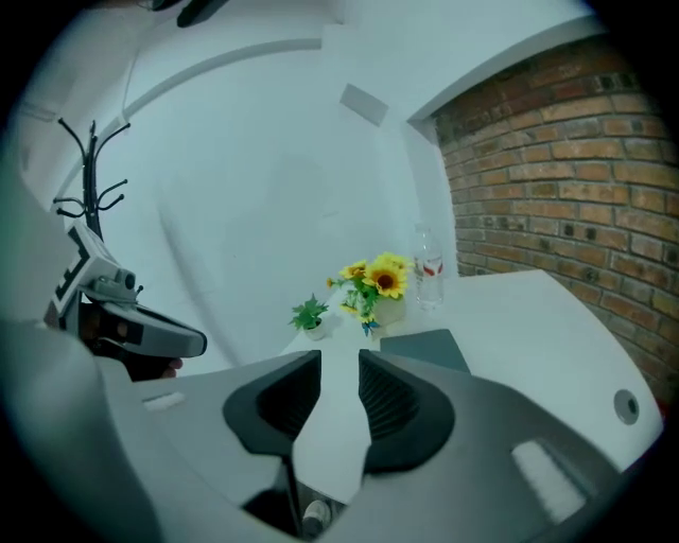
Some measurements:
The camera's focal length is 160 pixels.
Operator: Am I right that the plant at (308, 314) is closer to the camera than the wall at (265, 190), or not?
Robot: yes
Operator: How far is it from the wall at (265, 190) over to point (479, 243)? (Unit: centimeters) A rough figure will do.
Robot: 98 cm
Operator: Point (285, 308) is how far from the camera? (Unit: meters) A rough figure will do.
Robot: 0.75 m
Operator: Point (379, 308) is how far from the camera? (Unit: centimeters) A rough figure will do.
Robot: 36 cm
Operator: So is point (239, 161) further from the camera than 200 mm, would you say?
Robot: yes
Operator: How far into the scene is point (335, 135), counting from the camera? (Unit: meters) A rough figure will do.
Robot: 0.63 m
